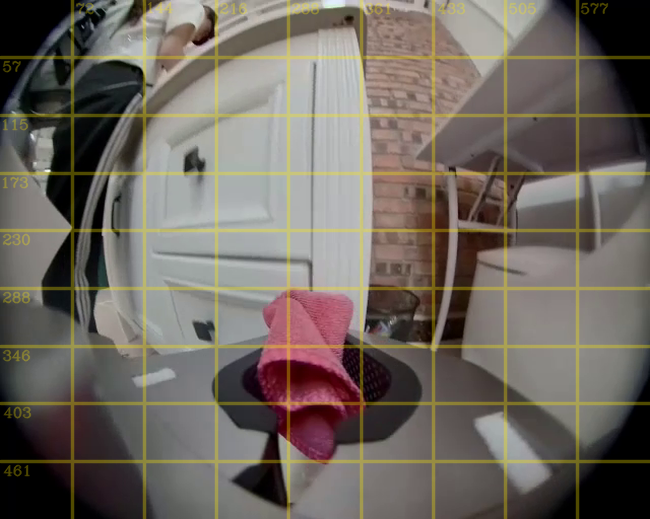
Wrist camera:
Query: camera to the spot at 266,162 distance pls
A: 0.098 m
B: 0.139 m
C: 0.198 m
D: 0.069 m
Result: B
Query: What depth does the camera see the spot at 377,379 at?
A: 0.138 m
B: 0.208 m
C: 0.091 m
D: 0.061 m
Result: D
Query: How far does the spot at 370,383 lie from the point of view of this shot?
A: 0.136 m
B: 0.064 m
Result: B
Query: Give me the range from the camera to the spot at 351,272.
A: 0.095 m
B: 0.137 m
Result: B
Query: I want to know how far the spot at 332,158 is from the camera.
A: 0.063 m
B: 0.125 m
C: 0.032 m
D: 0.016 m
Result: B
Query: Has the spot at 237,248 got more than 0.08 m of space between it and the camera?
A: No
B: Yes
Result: B
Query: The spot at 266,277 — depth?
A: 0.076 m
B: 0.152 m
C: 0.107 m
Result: B
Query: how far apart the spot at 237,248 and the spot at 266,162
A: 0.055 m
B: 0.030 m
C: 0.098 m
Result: C
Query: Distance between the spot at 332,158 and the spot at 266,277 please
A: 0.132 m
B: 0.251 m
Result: A
